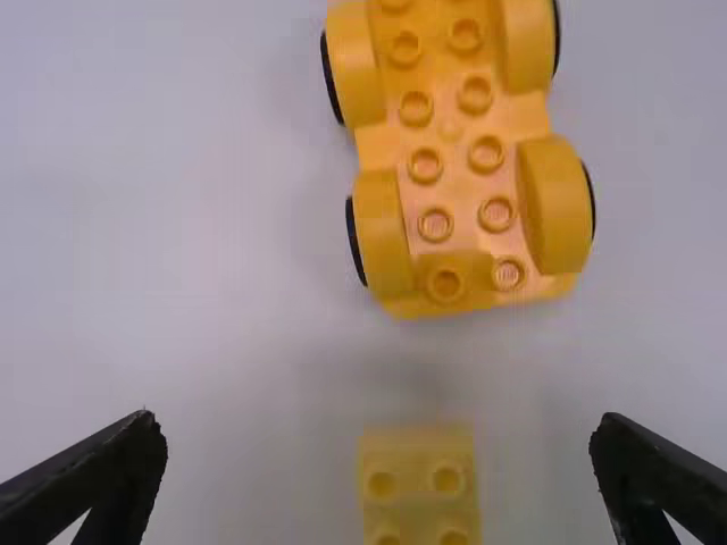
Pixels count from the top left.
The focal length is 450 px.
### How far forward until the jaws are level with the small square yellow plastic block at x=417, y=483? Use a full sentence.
The approach depth from the fingertips to the small square yellow plastic block at x=417, y=483 is about 0.3 inches.

